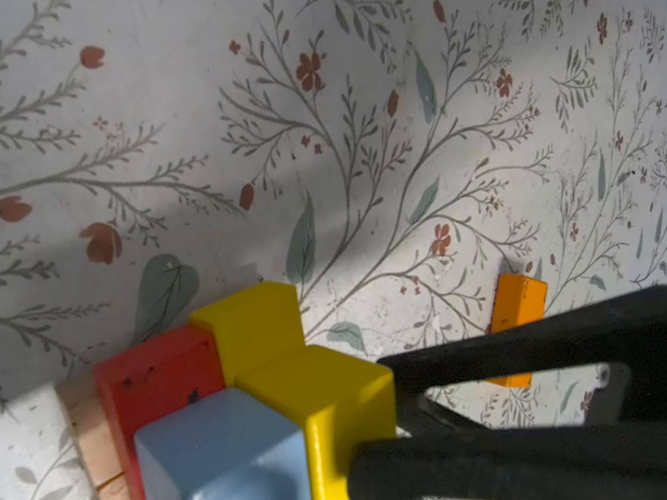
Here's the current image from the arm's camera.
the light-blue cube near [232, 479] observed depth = 8.2 cm.
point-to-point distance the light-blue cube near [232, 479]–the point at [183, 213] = 8.0 cm.
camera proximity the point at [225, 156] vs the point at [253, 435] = The point at [253, 435].
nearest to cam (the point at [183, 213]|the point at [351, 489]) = The point at [351, 489].
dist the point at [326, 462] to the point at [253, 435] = 1.9 cm.
